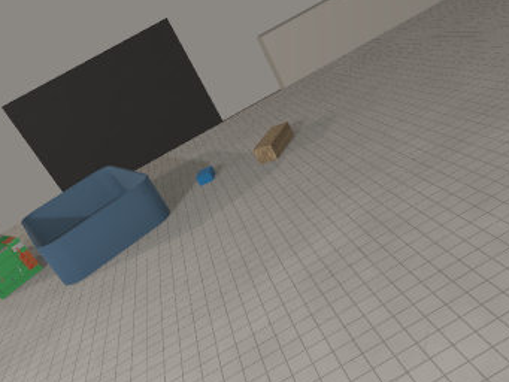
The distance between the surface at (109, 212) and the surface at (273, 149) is 24.8 centimeters.
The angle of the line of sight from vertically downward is 69°.
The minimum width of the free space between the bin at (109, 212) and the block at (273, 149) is 15.3 centimeters.
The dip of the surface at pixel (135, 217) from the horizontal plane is 90°.
